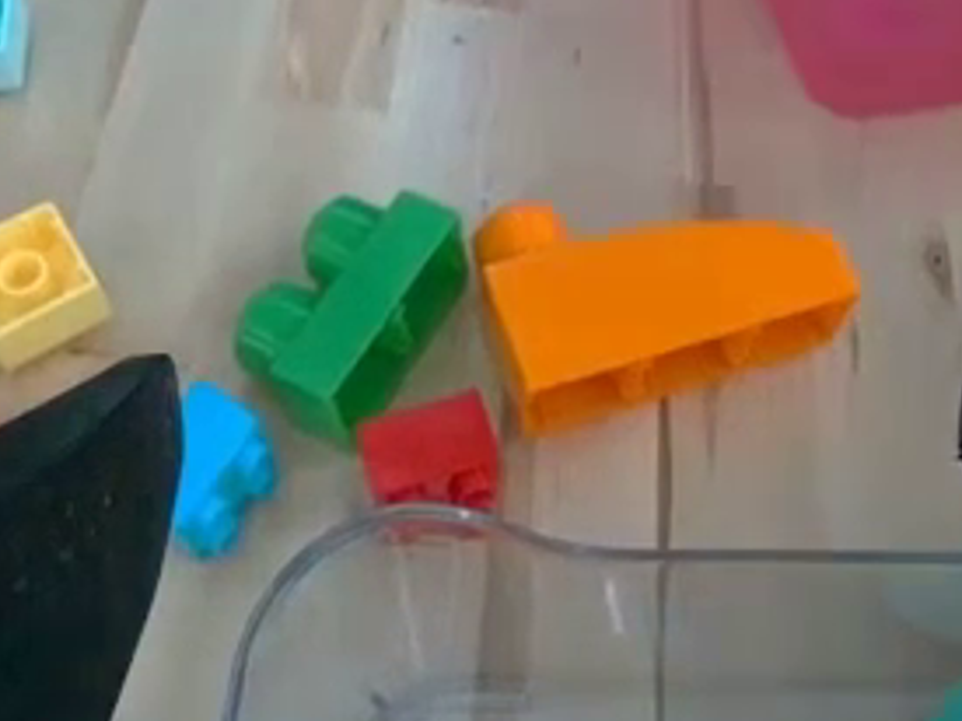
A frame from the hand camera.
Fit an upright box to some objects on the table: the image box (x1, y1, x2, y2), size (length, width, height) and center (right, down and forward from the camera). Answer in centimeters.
1. green toy block: [234, 192, 469, 448]; [6.5, 4.3, 3.0]; [-3.5, -1.1, 30.9] cm
2. orange toy block: [476, 203, 857, 434]; [9.5, 5.6, 3.0]; [4.8, -1.8, 31.5] cm

